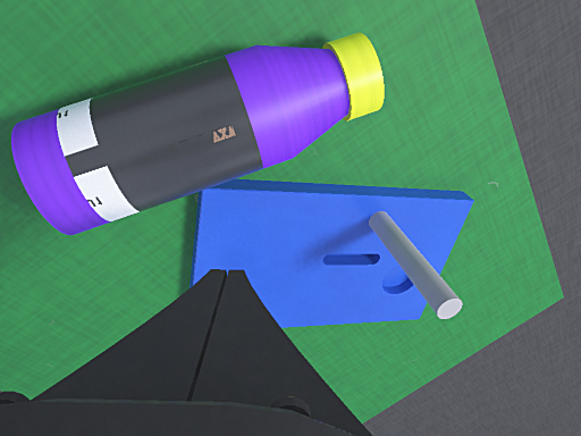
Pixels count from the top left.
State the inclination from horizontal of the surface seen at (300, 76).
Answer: approximately 43 deg
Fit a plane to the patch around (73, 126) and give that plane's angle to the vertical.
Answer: approximately 31 deg
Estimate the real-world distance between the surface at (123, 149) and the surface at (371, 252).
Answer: approximately 14.4 cm
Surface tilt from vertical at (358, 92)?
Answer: approximately 89 deg
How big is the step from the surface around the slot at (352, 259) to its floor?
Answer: approximately 0.9 cm
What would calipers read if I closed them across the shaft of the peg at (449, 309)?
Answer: approximately 1.1 cm
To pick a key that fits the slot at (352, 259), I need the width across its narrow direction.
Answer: approximately 0.8 cm
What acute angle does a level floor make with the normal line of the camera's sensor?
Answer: approximately 54 deg
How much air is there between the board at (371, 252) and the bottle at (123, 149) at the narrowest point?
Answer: approximately 1.0 cm
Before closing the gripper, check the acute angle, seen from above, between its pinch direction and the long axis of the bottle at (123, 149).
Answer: approximately 14 deg
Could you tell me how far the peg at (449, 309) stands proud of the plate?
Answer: approximately 6.6 cm
